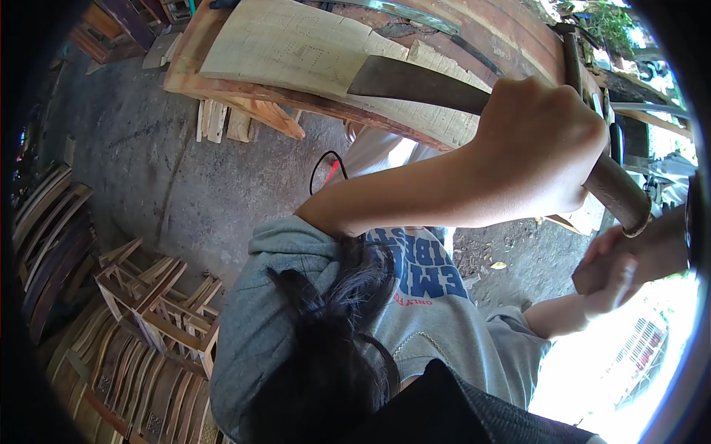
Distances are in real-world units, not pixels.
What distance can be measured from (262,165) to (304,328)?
41.71 inches

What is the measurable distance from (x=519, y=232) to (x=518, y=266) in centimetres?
23.0

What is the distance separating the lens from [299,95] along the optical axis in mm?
191

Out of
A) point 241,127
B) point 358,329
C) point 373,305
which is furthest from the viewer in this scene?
point 241,127

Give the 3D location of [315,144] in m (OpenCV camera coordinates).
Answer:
(-0.213, -0.393, 1.039)

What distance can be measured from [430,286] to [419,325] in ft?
0.234

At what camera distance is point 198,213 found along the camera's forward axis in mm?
1061

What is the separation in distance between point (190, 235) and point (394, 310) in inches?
53.73

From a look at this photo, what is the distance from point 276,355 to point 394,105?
0.226 m

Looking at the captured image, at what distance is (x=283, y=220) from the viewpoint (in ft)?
0.736

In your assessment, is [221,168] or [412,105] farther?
[221,168]

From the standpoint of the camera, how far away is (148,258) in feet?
3.674

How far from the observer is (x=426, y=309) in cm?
23.3

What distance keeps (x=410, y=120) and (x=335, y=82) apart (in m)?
0.076

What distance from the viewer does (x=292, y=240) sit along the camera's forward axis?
21.3cm

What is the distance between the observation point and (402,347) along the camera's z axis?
0.186 metres

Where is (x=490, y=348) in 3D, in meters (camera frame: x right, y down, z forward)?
(0.162, 0.151, 0.214)

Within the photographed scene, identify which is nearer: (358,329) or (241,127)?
(358,329)

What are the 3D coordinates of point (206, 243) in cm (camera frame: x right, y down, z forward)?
(-89.7, 10.8, 111.1)

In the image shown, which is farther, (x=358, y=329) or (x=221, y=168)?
(x=221, y=168)

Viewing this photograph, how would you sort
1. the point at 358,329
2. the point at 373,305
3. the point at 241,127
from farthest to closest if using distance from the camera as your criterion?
the point at 241,127 > the point at 373,305 > the point at 358,329

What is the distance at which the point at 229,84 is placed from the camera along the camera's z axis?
17.8cm

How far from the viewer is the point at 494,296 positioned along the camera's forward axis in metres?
1.283
